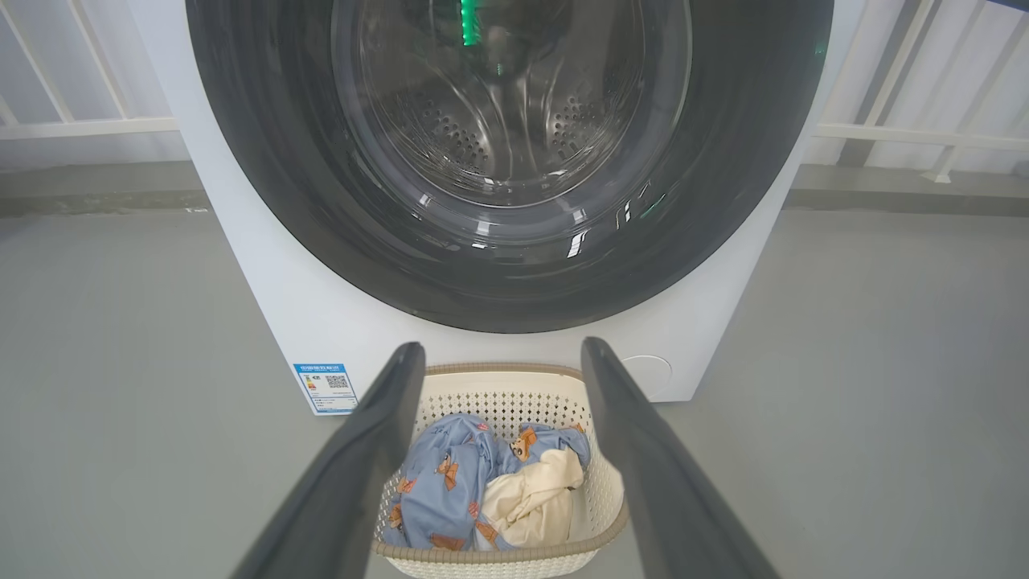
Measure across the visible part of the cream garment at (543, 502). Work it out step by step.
Actual span ≈ 11.4 cm
Edges: (494, 529), (582, 482)
Span in pixels = sqrt((582 - 494)^2 + (529 - 482)^2) = 100 px
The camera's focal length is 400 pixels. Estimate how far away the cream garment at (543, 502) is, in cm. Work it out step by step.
Distance from the camera = focal length * actual span / span in pixels = 400 * 11.4 / 100 = 45.6 cm
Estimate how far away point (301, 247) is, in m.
0.41
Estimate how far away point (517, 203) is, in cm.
43.6
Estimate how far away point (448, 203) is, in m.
0.42
